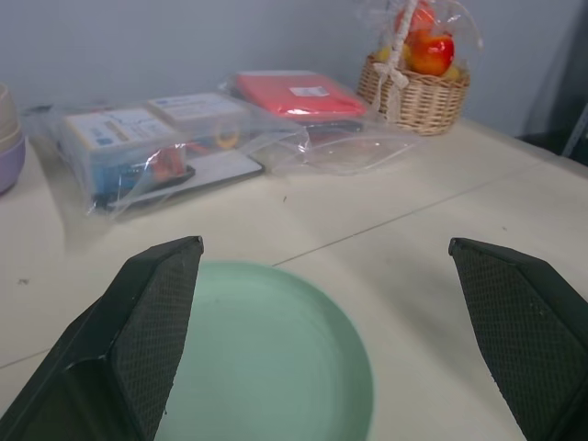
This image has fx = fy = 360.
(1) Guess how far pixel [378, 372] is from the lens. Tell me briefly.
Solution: The depth of pixel [378, 372] is 0.250 metres.
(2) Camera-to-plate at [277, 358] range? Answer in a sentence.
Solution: The plate at [277, 358] lies at roughly 0.248 metres from the camera.
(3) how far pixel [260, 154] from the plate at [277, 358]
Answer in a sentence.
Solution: The actual distance between pixel [260, 154] and the plate at [277, 358] is close to 0.296 metres.
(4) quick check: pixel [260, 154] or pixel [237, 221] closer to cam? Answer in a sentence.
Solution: In the comparison between pixel [260, 154] and pixel [237, 221], the closer to the camera is pixel [237, 221].
